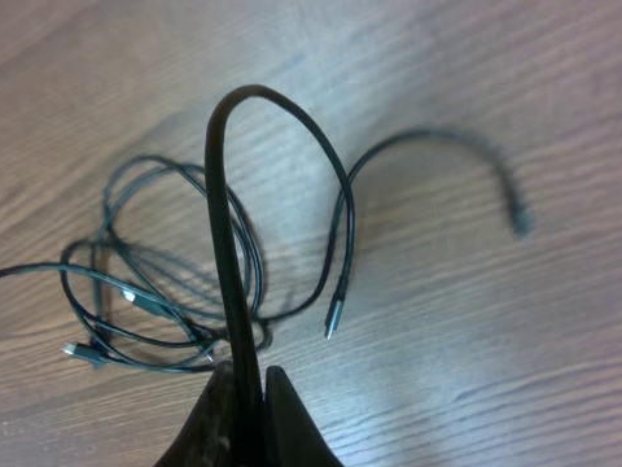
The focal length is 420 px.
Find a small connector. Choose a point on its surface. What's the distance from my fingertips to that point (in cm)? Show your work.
Where the fingertips would meet: at (259, 386), depth ≈ 9.5 cm
Small connector: at (78, 350), depth ≈ 38.1 cm
Ahead = object depth − fingertip depth = 38.1 − 9.5 = 28.6 cm
Right of the fingertips ≈ -16.6 cm
Down from the fingertips ≈ 7.4 cm
Distance = √(ahead² + right² + down²) = √(28.6² + (-16.6)² + 7.4²) = 33.9 cm
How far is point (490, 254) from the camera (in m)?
0.301
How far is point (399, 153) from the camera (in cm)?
29.9
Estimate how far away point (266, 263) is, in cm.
33.4
